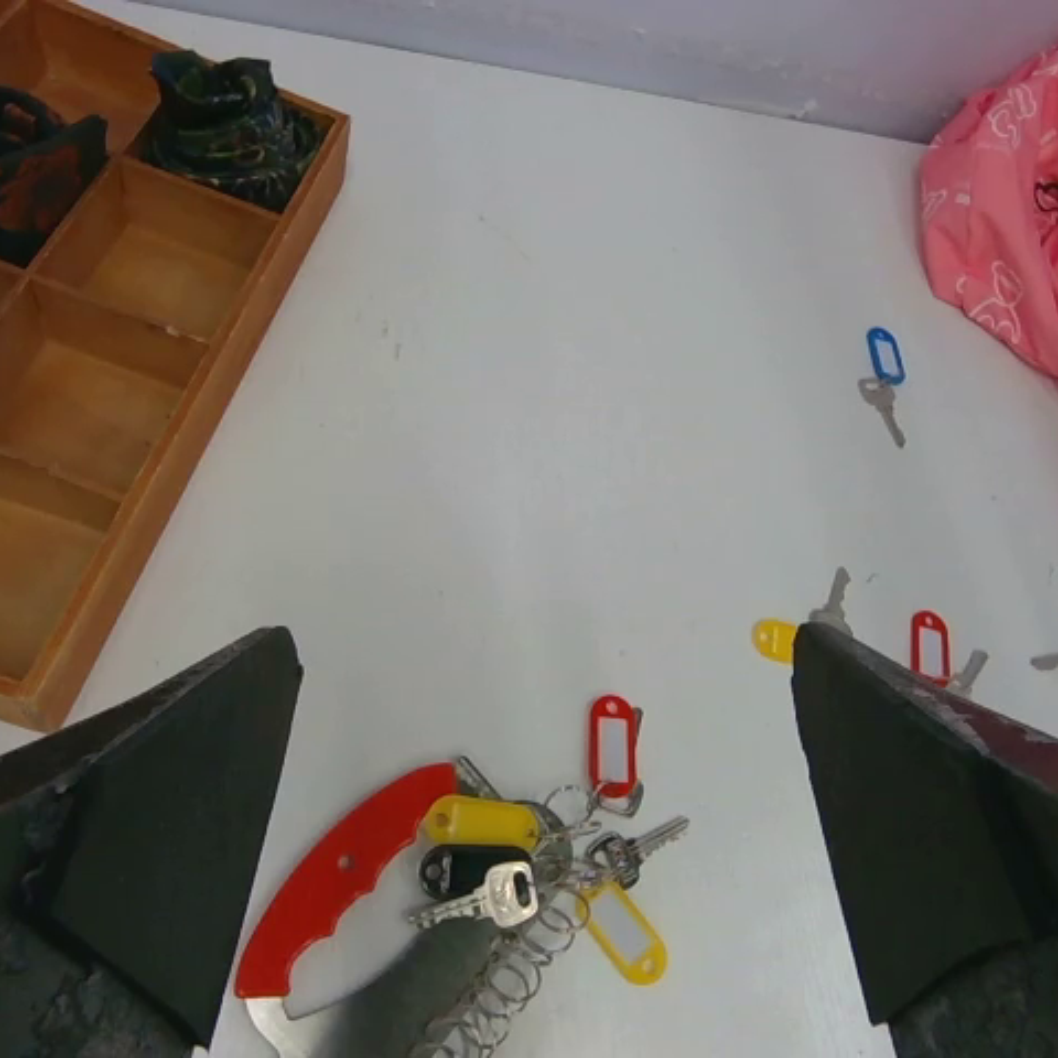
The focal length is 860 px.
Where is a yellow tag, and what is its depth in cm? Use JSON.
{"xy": [459, 821], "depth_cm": 36.1}
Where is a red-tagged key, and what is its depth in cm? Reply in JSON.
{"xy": [616, 721], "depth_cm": 41.0}
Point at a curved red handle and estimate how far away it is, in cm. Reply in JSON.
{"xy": [342, 869], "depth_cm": 34.7}
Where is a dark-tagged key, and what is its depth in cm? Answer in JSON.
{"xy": [455, 869], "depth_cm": 35.5}
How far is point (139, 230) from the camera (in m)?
0.44
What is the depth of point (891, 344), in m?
0.59
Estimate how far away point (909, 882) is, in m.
0.10
